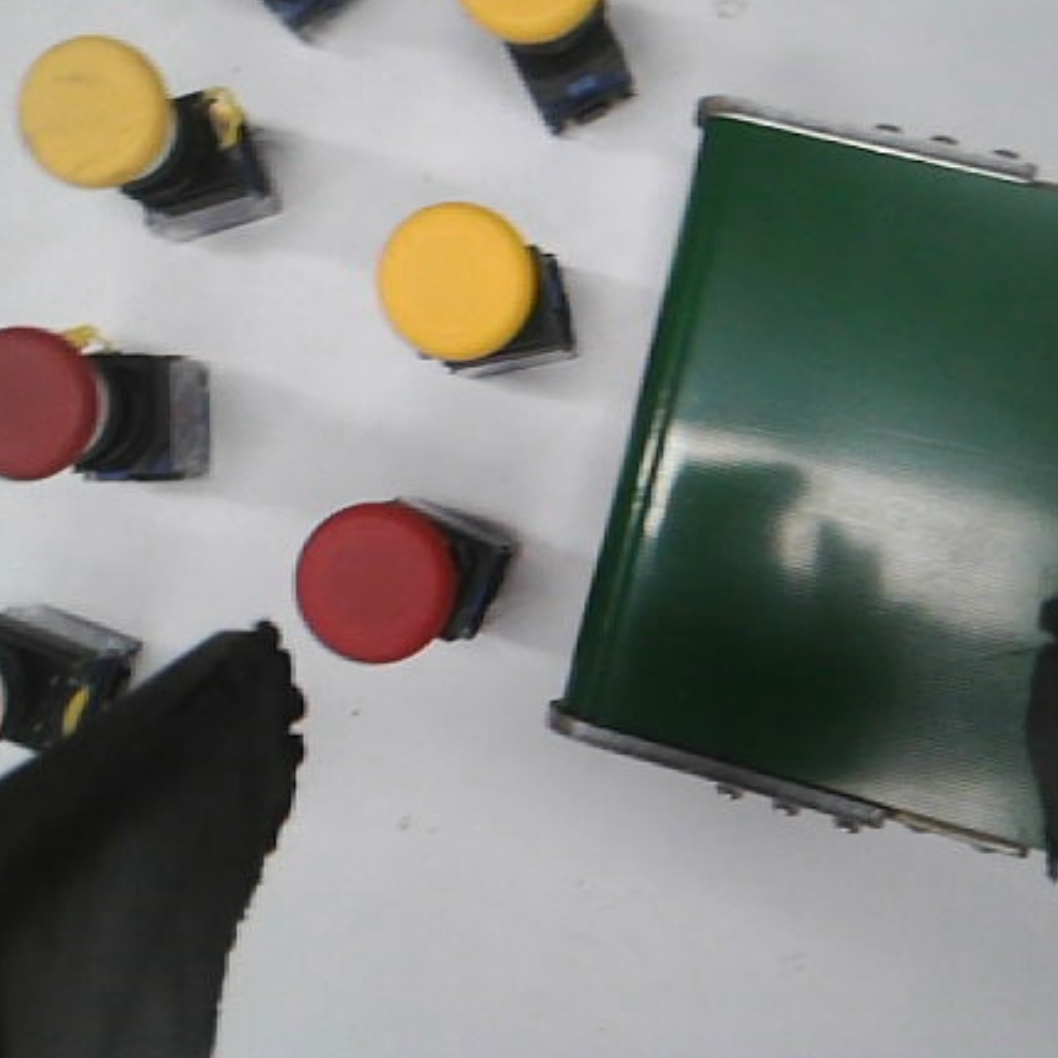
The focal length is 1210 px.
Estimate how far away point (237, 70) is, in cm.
37.2
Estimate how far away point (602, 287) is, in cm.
36.0
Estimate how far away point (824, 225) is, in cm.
28.7
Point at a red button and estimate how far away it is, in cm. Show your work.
Pixel: (376, 565)
Edge pixels: (297, 583), (457, 583)
Size in pixels = 457 - 297 = 160 px
Physical size ≈ 3.8 cm
Distance from the camera = focal length · physical size / size in pixels = 1210 · 3.8 / 160 = 28.7 cm
